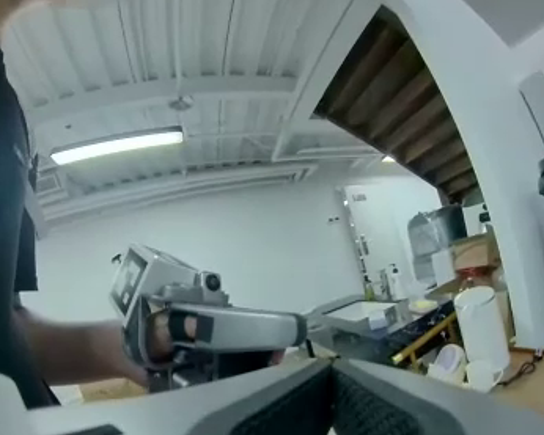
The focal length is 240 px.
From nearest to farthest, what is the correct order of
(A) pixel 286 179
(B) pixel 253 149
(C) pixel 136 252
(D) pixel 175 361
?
(D) pixel 175 361 → (C) pixel 136 252 → (B) pixel 253 149 → (A) pixel 286 179

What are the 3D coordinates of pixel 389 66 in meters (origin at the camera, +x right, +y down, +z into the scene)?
(0.934, -1.359, 1.748)

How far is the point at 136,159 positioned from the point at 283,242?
2.21 meters

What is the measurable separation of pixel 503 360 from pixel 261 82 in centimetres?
243.6

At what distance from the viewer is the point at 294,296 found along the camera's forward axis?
3230 millimetres

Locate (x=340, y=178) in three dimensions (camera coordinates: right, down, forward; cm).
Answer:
(114.2, -69.5, 395.0)

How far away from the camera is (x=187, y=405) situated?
66 millimetres

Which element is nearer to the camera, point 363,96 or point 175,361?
point 175,361

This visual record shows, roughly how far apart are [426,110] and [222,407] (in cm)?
262.3

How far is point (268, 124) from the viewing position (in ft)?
9.25

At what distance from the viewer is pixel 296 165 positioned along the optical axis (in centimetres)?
337.7

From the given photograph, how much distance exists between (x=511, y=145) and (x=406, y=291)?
1039 millimetres

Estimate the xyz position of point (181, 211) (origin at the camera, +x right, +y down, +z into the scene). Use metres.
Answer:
(-1.251, -0.099, 3.355)

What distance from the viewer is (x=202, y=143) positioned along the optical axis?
2.97 meters

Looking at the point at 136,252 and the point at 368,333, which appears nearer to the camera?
the point at 136,252

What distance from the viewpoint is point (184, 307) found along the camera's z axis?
183 millimetres

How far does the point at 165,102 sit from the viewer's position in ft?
6.08

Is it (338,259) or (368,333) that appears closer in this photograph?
(368,333)

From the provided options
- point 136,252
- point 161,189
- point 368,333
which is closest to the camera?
point 136,252

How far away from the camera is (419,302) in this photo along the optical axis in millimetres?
815

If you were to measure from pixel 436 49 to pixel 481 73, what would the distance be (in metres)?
0.47

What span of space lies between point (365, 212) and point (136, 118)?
3.42 metres

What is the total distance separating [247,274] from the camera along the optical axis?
3228mm
